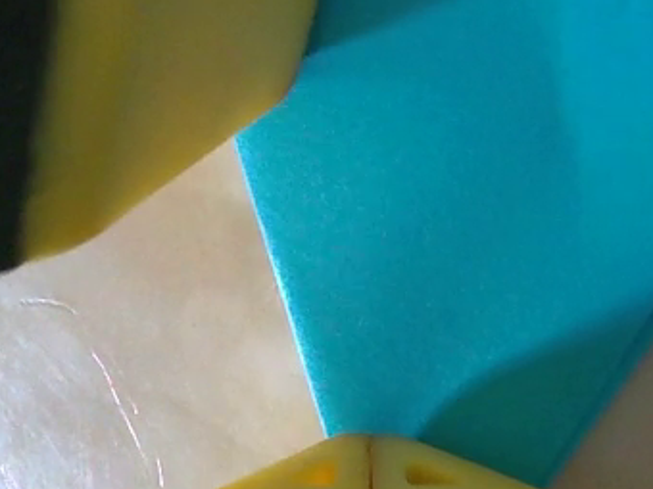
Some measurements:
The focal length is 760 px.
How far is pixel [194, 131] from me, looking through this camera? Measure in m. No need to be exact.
Around 0.07 m
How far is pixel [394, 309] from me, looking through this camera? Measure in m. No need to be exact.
Around 0.09 m
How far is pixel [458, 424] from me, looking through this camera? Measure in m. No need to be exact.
Around 0.09 m
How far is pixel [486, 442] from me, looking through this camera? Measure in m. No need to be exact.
Around 0.09 m
